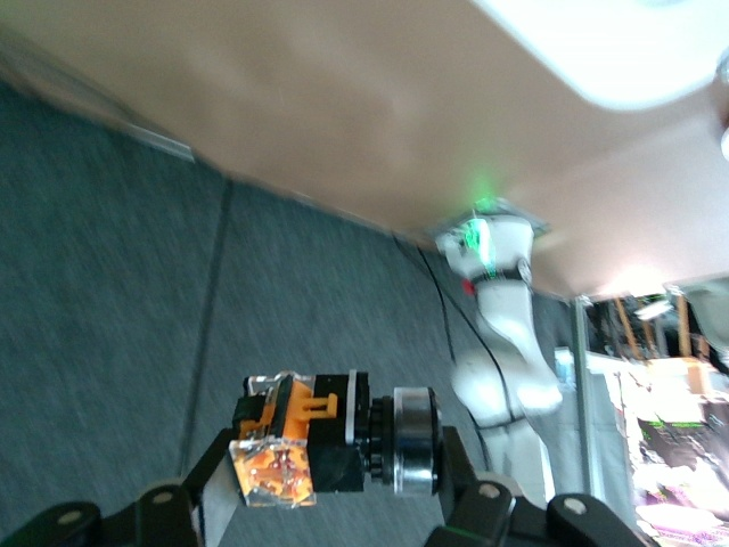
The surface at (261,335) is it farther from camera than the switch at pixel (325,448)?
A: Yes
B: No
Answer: A
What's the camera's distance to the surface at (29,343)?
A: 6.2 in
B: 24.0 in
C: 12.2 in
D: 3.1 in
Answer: B
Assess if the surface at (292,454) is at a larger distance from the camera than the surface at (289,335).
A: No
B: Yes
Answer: A
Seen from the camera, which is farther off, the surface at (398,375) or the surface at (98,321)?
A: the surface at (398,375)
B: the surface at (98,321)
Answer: A
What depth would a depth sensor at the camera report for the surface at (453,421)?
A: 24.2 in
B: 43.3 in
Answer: B
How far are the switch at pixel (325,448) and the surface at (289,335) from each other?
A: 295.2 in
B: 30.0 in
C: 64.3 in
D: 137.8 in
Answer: B
